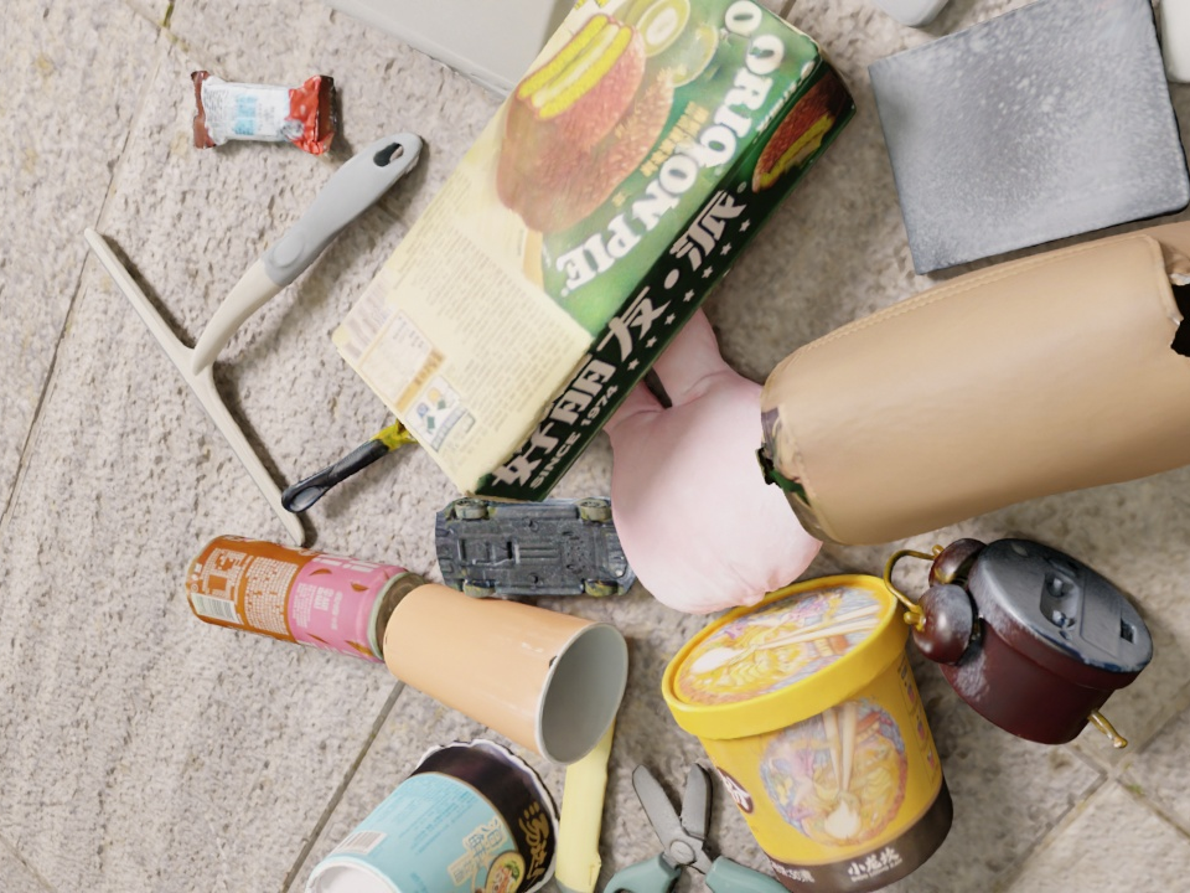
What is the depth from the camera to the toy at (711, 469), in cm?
56.4
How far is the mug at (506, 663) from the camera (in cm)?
63.1
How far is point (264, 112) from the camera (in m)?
0.628
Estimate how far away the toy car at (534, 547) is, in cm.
62.7
